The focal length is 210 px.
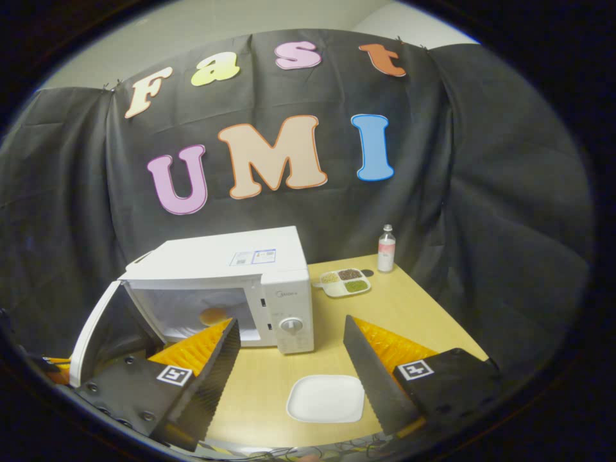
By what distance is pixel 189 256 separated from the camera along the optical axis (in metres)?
0.42

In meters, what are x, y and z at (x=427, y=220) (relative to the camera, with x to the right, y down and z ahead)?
(0.562, -0.059, 0.842)

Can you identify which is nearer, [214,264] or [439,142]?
[214,264]

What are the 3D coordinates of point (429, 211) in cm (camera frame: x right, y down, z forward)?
(56.2, -10.4, 82.1)

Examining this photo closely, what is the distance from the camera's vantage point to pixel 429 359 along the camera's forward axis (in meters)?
0.07

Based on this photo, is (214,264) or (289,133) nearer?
(214,264)

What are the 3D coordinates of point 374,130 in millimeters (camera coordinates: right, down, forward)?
(267, -439, 678)

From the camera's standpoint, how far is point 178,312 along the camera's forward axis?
476 millimetres

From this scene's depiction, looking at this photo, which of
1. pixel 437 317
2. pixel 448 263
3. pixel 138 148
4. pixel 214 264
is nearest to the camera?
pixel 214 264

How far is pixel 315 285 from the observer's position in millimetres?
690

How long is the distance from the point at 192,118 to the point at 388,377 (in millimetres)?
923

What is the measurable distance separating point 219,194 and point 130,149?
0.55 metres

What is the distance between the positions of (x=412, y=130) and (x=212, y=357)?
951 millimetres

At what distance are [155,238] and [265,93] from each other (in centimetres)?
85.7

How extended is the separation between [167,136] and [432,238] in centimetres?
130.0

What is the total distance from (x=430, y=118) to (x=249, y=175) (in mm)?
824

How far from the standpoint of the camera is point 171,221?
744 mm

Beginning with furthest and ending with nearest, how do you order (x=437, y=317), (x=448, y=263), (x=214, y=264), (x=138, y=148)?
(x=448, y=263)
(x=138, y=148)
(x=437, y=317)
(x=214, y=264)

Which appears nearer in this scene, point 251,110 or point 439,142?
point 251,110

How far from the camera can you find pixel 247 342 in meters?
0.41

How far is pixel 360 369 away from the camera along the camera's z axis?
0.306 ft

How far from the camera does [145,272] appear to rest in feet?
1.15

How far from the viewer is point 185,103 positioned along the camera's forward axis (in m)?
0.56
